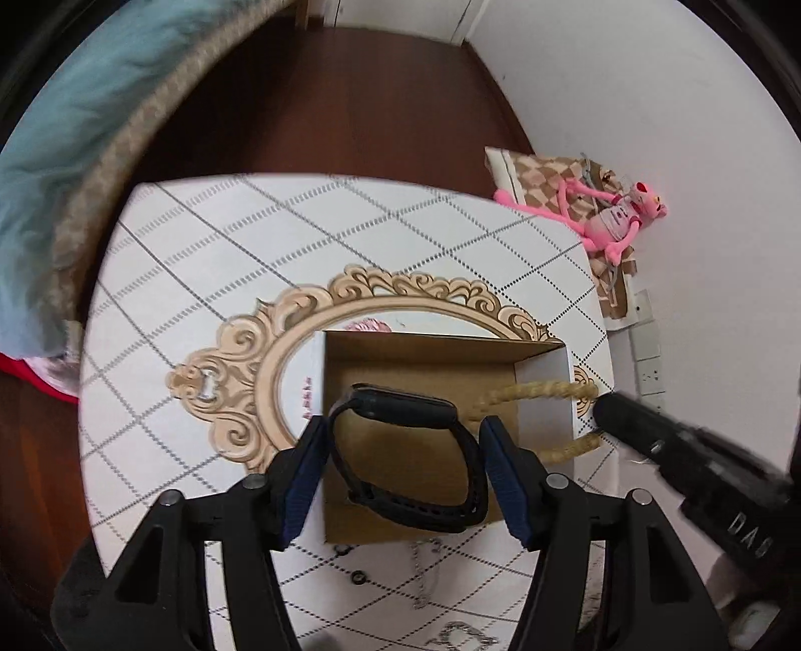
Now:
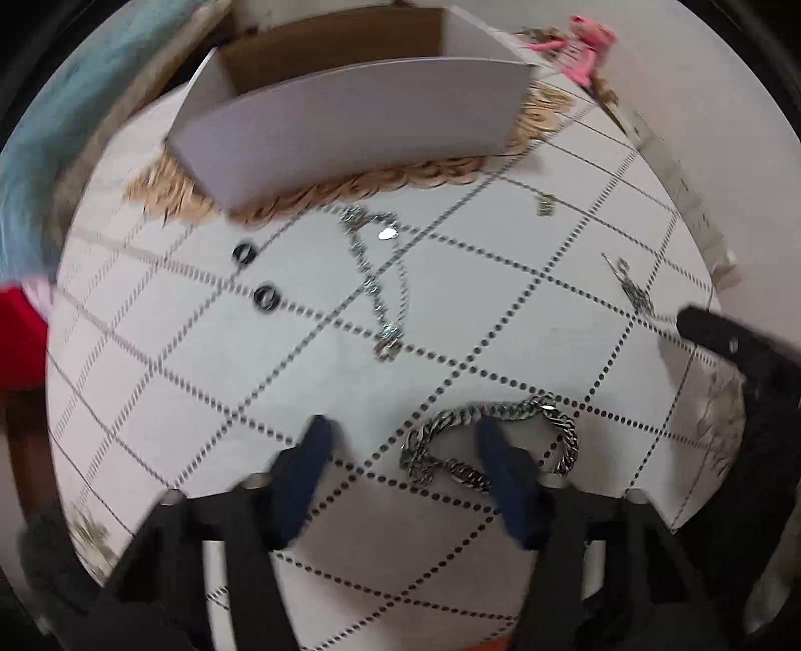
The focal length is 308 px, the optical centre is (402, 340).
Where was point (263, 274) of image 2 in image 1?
[355, 563]
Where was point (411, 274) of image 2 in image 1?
[440, 572]
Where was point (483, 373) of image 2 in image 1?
[459, 611]
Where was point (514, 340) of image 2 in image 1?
[477, 598]
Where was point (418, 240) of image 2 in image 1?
[450, 554]
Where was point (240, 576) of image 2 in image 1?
on the gripper
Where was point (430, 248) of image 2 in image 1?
[454, 558]
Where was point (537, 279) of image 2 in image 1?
[500, 570]
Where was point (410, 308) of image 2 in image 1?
[435, 587]
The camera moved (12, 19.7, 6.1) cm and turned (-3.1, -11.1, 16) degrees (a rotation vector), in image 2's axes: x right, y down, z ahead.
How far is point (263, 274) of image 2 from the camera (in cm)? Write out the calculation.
Match in image 1: (355, 563)
Lens distortion: too large to triangulate
Depth ≈ 14.3 cm
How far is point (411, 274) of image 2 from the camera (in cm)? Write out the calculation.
Match in image 1: (440, 572)
Lens distortion: too large to triangulate
Depth ≈ 14.2 cm
